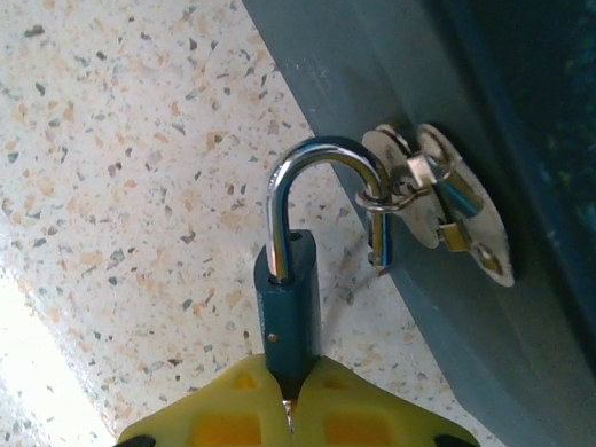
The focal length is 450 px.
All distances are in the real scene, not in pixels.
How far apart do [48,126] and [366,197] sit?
7.8 centimetres

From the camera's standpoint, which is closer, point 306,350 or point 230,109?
point 306,350

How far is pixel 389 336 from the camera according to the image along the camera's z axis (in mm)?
126

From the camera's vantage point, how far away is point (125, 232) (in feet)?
0.358

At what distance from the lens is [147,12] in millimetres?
104

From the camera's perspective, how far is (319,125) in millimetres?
105

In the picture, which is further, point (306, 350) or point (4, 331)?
point (4, 331)

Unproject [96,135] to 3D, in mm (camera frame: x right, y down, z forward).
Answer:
(-48, -21, 105)

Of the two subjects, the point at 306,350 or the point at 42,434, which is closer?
the point at 306,350

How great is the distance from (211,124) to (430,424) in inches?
3.18

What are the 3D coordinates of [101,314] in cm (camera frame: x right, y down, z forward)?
(-4.9, 2.3, 11.0)

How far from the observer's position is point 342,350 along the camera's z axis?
4.88 inches

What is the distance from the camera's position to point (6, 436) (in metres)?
0.109

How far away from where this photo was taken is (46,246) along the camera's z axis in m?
0.106

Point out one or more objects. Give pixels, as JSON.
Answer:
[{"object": "silver hasp", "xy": [456, 214]}]

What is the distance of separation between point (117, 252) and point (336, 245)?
0.056m

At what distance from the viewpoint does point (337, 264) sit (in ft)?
0.396
